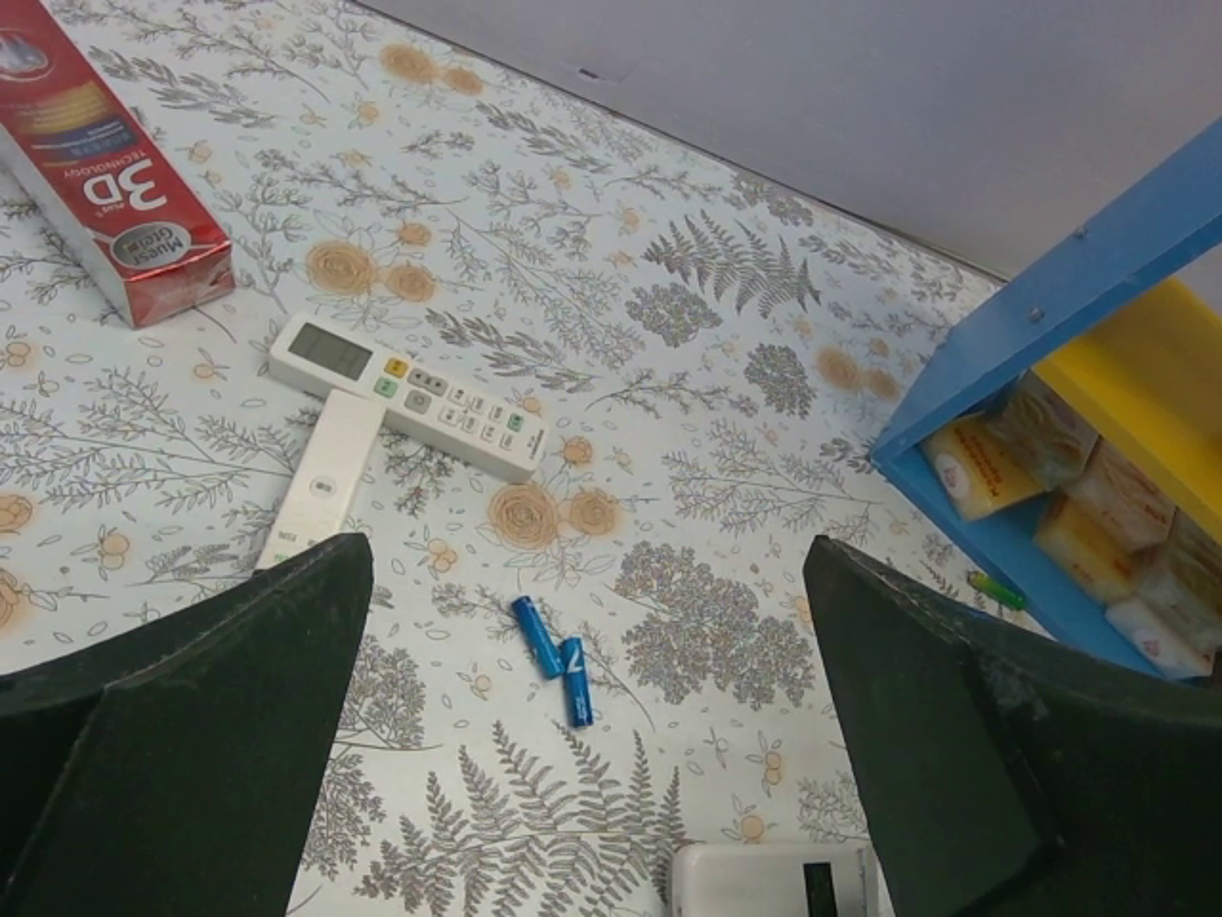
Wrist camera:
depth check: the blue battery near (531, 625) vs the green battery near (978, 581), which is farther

The green battery

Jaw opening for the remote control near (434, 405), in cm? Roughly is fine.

~4 centimetres

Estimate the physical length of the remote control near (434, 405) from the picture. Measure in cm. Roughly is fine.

~15 centimetres

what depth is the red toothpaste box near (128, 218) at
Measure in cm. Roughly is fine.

~36 centimetres

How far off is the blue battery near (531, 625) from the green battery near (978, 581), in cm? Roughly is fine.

~33 centimetres

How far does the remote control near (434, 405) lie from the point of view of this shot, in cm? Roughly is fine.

~40 centimetres

